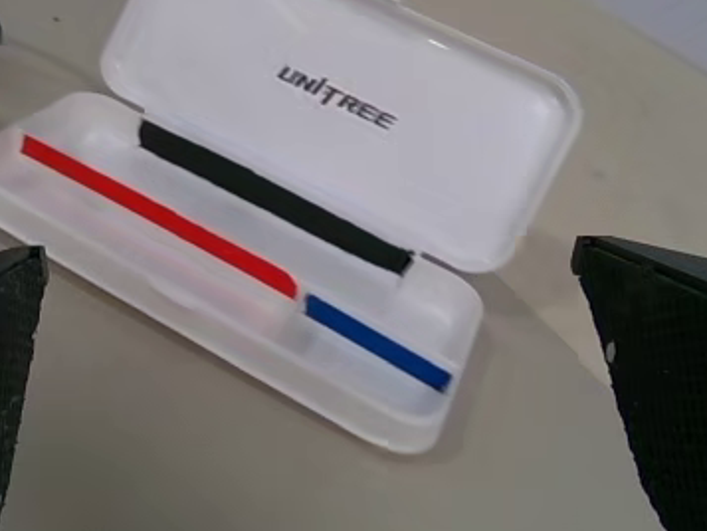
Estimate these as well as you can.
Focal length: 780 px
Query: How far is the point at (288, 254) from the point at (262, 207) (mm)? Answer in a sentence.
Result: The distance from the point at (288, 254) to the point at (262, 207) is 27 mm.
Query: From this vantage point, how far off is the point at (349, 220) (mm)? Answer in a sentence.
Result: Measured from the camera, the point at (349, 220) is 322 mm away.
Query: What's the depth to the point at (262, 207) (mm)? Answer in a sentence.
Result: The point at (262, 207) has a depth from the camera of 329 mm.
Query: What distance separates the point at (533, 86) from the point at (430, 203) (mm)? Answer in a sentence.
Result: The 3D distance between the point at (533, 86) and the point at (430, 203) comes to 59 mm.
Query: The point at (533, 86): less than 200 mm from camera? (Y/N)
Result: N
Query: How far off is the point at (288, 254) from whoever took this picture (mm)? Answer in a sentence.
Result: The point at (288, 254) has a depth from the camera of 317 mm.
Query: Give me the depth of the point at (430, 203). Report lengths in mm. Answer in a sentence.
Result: Relative to the camera, the point at (430, 203) sits at a depth of 315 mm.
